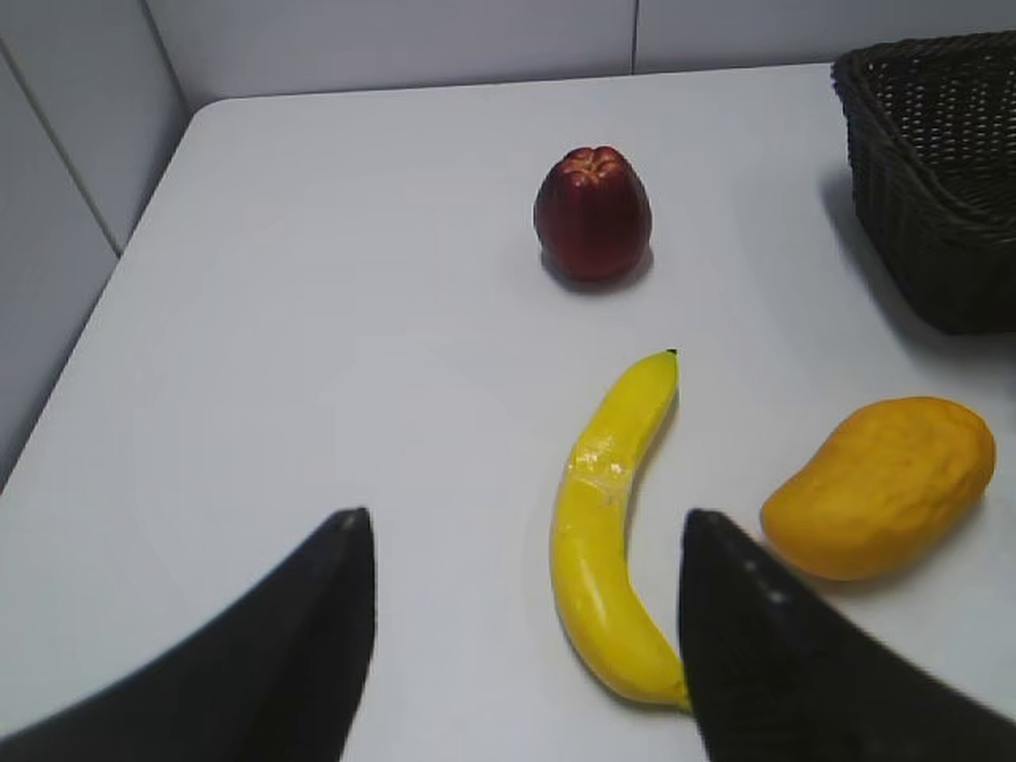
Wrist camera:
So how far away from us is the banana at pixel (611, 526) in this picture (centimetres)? 34.9
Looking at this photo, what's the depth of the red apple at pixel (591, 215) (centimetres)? 45.4
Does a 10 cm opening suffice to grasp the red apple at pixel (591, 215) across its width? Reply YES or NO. YES.
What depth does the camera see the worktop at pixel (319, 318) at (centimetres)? 48.1
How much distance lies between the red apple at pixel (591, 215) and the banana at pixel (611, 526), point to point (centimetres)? 18.9
